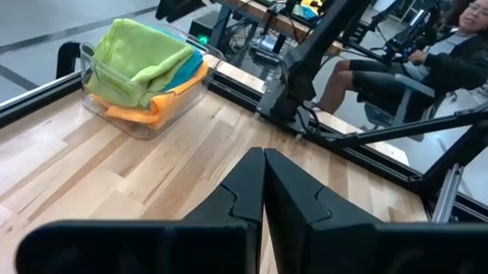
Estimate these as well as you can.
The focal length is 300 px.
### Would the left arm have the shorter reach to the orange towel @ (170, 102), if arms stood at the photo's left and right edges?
yes

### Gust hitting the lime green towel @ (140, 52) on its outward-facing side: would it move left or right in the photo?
right

